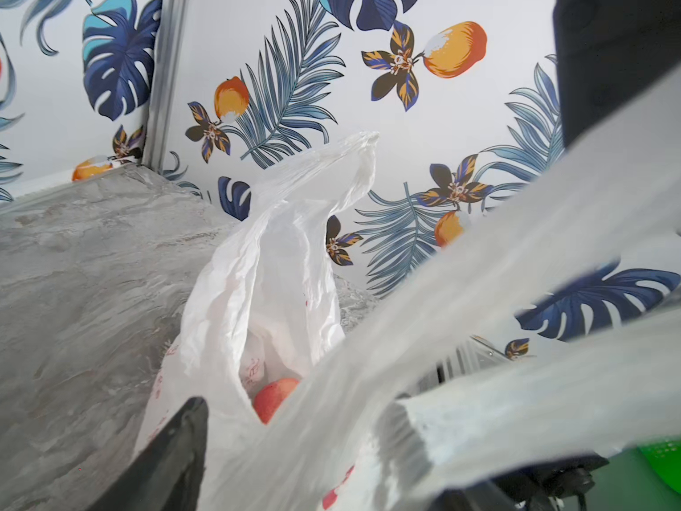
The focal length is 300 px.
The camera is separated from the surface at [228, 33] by 52 centimetres.
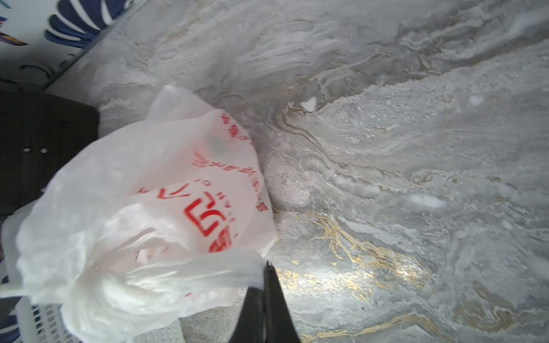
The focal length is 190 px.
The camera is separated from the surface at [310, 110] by 27 centimetres.
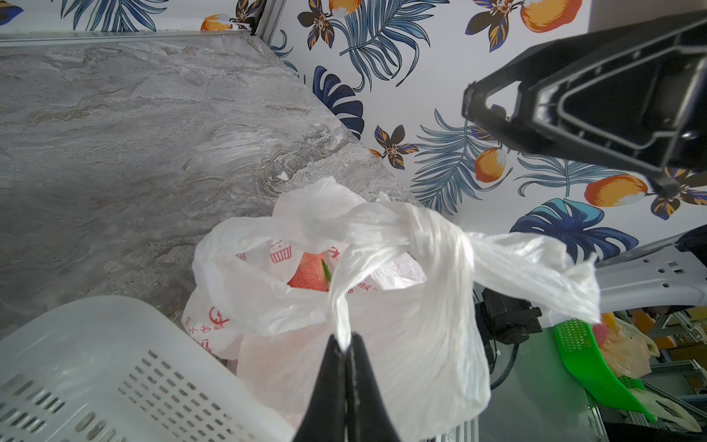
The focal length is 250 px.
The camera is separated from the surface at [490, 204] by 67 centimetres.
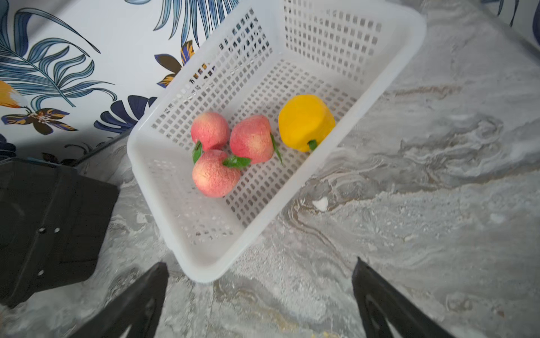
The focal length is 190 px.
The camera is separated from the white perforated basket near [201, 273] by 19 centimetres.
